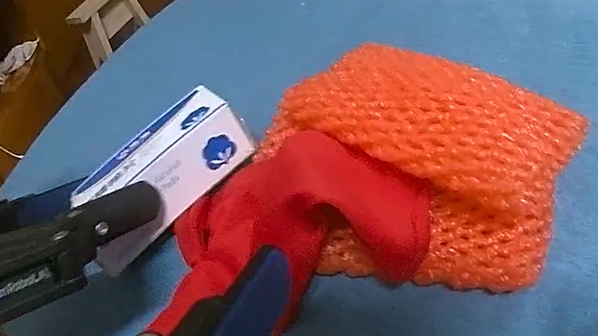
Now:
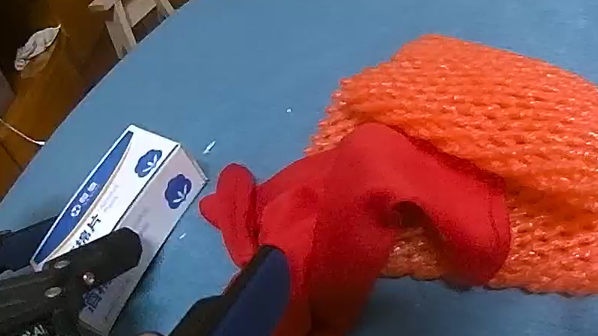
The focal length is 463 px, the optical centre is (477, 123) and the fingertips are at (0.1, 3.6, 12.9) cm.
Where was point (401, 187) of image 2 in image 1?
[320, 190]
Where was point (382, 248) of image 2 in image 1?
[314, 248]
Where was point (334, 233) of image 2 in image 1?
[268, 235]
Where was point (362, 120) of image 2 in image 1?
[302, 127]
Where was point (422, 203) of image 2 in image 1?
[338, 204]
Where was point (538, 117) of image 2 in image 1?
[455, 120]
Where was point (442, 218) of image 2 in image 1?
[360, 218]
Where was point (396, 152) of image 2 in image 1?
[322, 157]
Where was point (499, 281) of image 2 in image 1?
[424, 278]
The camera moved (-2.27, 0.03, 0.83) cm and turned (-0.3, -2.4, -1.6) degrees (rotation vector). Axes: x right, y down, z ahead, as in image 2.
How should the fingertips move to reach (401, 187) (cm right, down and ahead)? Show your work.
Match in image 1: (320, 190)
Lens distortion: too large to triangulate
Depth by eye ≈ 13.7 cm
Right of the camera = (x − centre x) × depth / focal length = (401 − 477) × 13.7 / 463 = -2.2 cm
Down from the camera = (y − centre y) × depth / focal length = (187 − 123) × 13.7 / 463 = 1.9 cm
Offset = (right, down, depth) − fingertips = (-2.2, 1.9, 13.7) − (0.1, 3.6, 12.9) = (-2.3, -1.7, 0.8) cm
Would closing now pinch that exact spot? maybe
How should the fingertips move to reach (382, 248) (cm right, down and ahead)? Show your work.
Match in image 1: (314, 248)
Lens distortion: too large to triangulate
Depth by eye ≈ 14.6 cm
Right of the camera ≈ -3.1 cm
Down from the camera ≈ 4.1 cm
Offset = (right, down, depth) − fingertips = (-3.1, 4.1, 14.6) − (0.1, 3.6, 12.9) = (-3.2, 0.5, 1.7) cm
Would closing now pinch that exact spot? no
